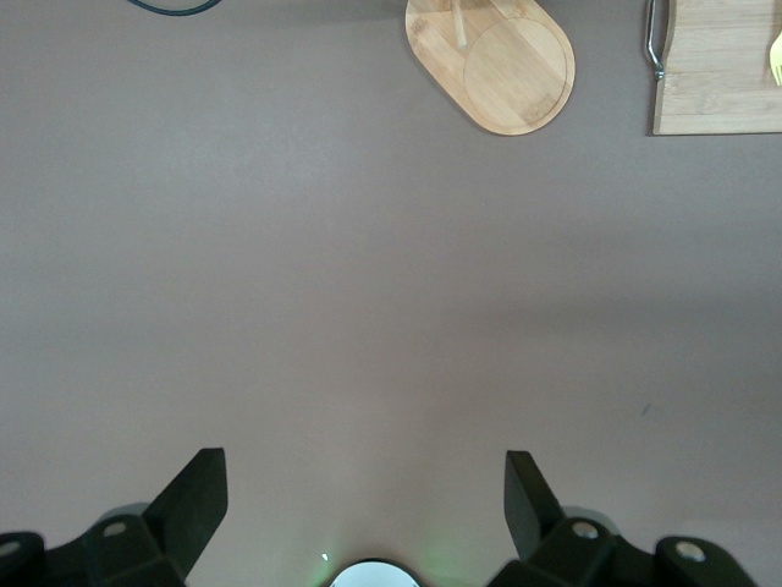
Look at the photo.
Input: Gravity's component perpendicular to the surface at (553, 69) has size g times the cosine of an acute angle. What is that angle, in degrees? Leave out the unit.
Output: 1
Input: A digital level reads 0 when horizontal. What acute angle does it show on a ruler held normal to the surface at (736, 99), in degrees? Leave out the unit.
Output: 89
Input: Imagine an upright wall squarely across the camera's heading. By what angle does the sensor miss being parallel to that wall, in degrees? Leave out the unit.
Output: 77
